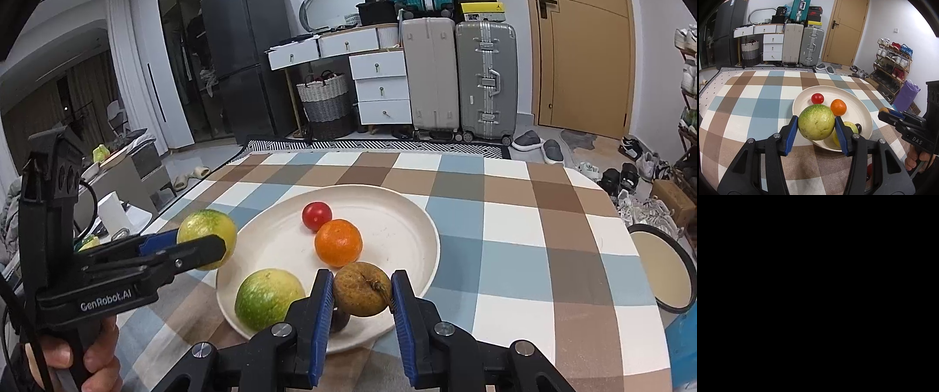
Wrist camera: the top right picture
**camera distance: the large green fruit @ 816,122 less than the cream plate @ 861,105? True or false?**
True.

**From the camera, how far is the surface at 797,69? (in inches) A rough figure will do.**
Looks like 58 in.

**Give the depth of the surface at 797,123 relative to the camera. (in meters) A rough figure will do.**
It's about 0.11 m away.

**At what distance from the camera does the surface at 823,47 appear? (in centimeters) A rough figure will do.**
194 cm, roughly.

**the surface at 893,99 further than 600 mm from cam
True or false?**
True.

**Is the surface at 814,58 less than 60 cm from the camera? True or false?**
False.

